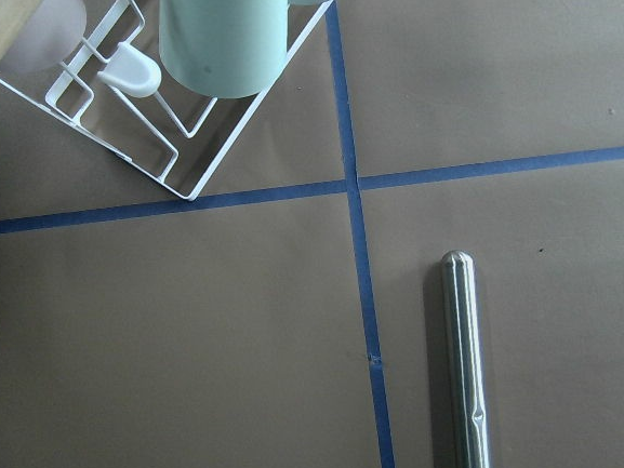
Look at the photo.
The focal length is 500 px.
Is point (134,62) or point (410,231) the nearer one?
point (134,62)
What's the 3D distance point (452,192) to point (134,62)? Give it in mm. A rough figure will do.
246
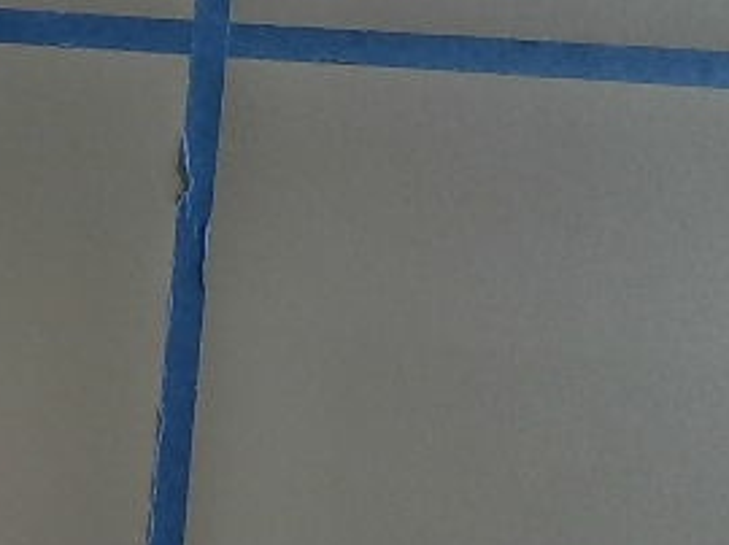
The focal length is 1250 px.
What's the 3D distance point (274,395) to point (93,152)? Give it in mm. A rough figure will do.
87
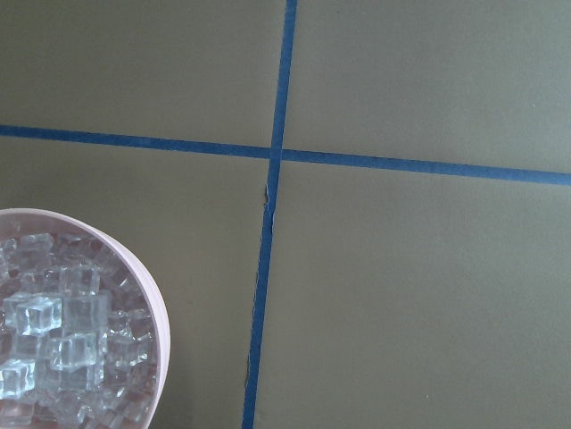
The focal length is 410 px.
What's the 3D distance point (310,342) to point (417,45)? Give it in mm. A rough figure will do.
281
